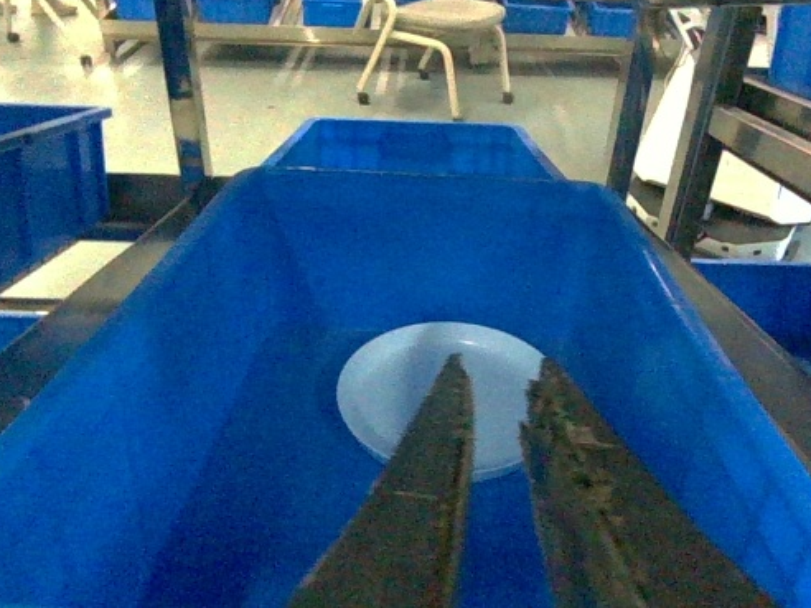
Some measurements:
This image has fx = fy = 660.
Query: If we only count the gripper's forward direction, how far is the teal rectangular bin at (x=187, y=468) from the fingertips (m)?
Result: 0.221 meters
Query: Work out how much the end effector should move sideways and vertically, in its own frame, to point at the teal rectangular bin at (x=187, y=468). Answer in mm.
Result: 179 millimeters to the left, 291 millimeters down
